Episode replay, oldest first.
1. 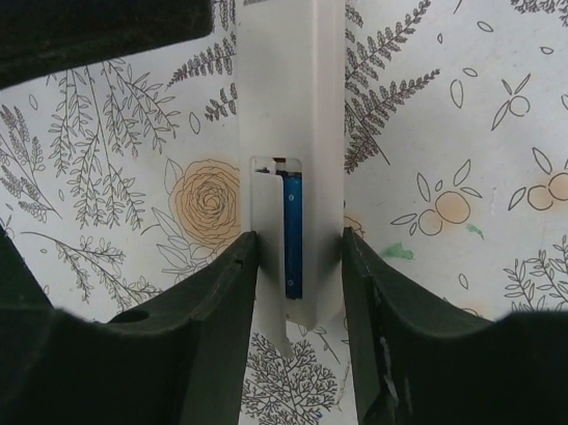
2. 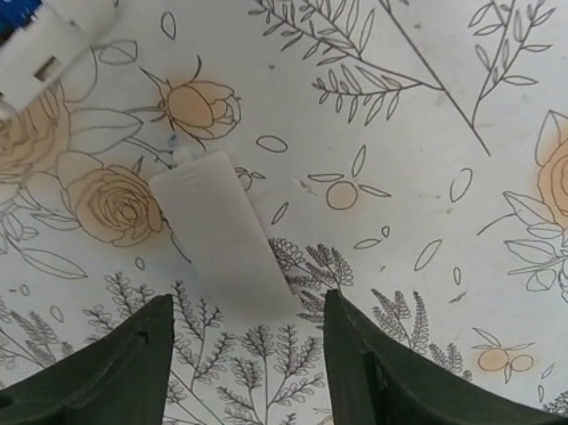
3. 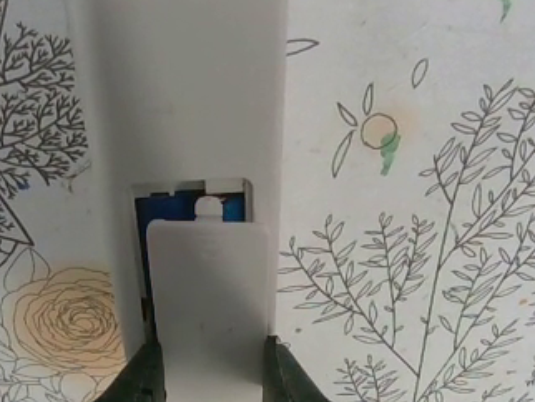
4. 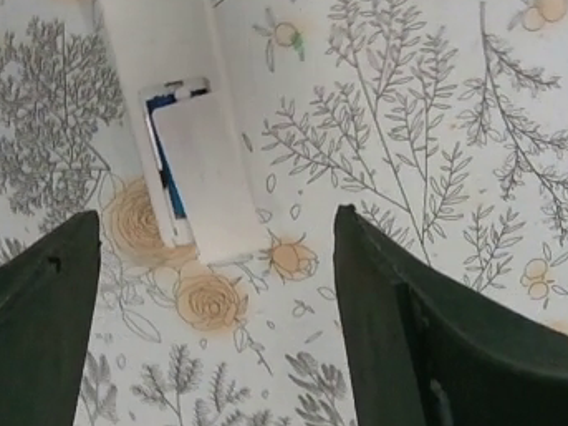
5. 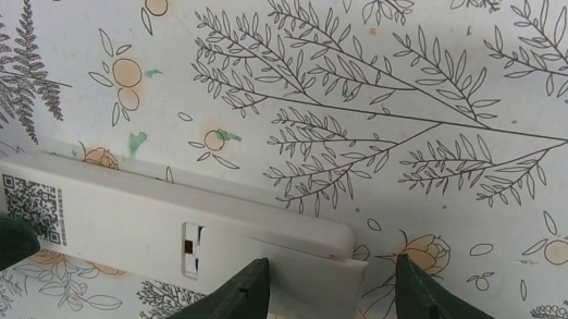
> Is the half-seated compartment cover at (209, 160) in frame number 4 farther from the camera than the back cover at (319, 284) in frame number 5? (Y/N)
Y
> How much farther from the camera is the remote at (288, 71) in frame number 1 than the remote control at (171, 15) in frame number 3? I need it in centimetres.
3.2 centimetres
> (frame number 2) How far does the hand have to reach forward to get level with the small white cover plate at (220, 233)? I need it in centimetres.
approximately 2.1 centimetres
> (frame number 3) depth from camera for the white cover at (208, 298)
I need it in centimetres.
approximately 13.7 centimetres
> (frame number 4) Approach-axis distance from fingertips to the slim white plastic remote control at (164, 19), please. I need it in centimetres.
approximately 8.2 centimetres
